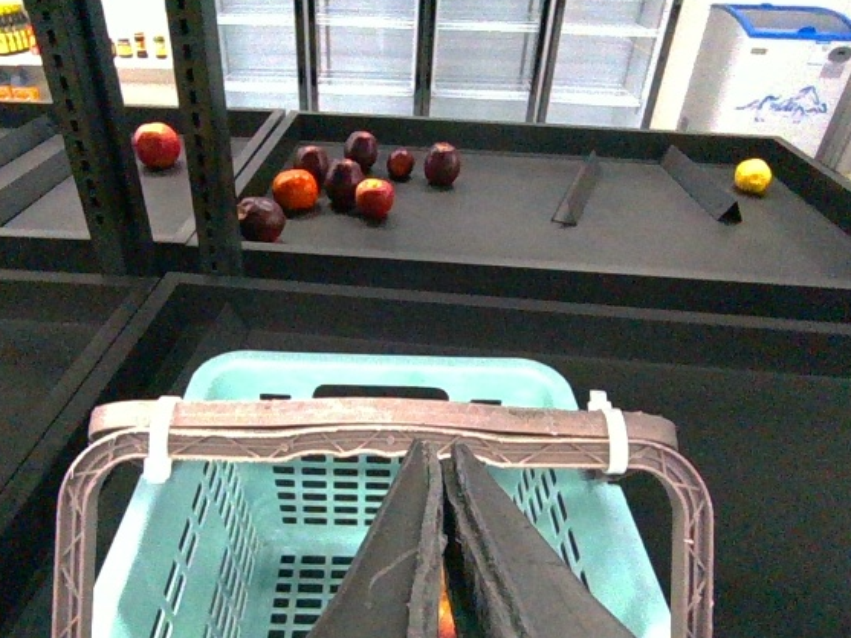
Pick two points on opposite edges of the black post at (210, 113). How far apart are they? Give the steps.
Real size: about 4.9 cm
Opposite edges: (185, 117), (226, 111)
Apparent size = sqrt((226 - 185)^2 + (117 - 111)^2) = 41 px
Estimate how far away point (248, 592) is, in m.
0.50
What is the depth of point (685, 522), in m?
0.27
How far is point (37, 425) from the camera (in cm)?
59.8
